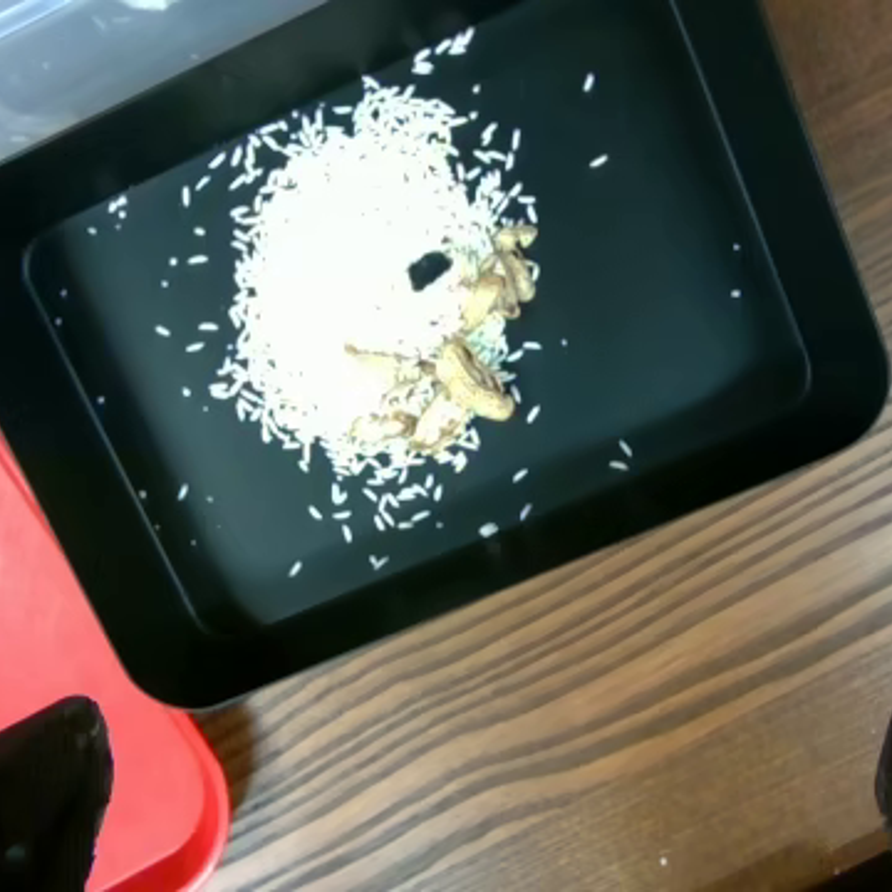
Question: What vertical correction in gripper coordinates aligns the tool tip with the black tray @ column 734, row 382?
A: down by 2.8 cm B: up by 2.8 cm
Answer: A

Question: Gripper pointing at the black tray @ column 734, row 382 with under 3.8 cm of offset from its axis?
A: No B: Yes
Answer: A

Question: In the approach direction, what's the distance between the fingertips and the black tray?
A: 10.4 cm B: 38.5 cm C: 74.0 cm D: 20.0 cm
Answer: D

